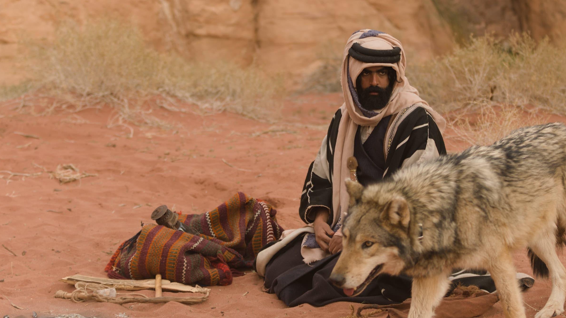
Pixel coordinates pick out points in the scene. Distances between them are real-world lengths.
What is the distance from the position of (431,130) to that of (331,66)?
11609mm

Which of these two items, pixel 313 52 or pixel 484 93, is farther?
pixel 313 52

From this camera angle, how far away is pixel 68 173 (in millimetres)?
8523

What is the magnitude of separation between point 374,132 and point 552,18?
12646 millimetres

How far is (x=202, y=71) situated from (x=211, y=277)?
9.06 metres

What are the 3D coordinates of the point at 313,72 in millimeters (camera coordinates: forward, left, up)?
(16493, -725, 2015)

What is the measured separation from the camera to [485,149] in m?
4.42

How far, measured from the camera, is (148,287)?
17.9ft

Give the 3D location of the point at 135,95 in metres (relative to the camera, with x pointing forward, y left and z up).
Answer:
(12.17, 2.46, 1.06)

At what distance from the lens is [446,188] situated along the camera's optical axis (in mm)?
3936

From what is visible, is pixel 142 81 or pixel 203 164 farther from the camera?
pixel 142 81

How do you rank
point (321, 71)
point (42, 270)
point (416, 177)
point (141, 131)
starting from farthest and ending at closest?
point (321, 71), point (141, 131), point (42, 270), point (416, 177)

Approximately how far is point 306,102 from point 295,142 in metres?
4.71

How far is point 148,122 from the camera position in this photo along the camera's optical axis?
37.4 ft

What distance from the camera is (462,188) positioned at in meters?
3.99

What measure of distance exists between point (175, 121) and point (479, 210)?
8.35 metres

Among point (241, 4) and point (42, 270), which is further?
point (241, 4)

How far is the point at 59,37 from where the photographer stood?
1251 cm

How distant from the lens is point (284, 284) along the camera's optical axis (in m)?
5.20

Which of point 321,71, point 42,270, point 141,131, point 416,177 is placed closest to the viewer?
point 416,177

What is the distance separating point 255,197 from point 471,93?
4944mm

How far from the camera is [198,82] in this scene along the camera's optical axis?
13.5 m

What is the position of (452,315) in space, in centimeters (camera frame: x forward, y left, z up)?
(441, -108, -101)
